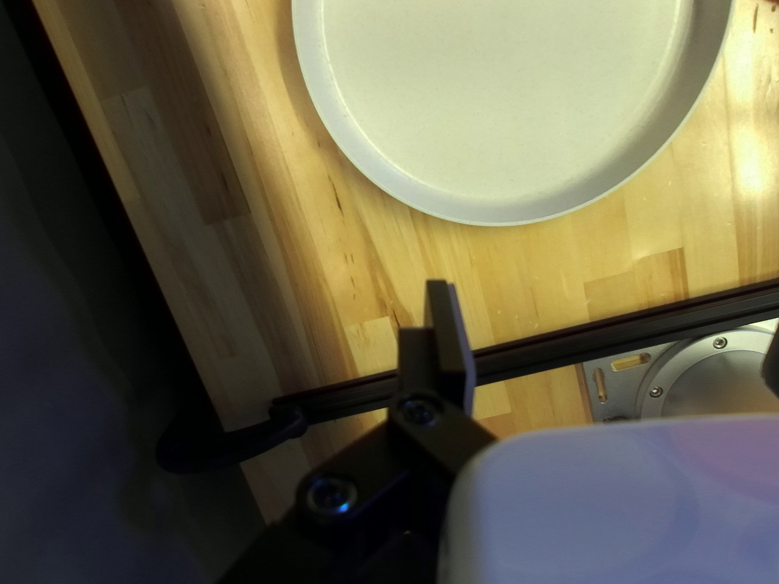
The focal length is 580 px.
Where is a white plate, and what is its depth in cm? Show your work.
Position in the image: (501, 104)
Endpoints: (318, 112), (688, 112)
Size in pixels = 688 - 318 = 370 px
Physical size: about 22.5 cm
Distance from the camera = focal length * physical size / size in pixels = 580 * 22.5 / 370 = 35.3 cm
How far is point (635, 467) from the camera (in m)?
0.07
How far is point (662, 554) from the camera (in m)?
0.06
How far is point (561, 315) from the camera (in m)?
0.41
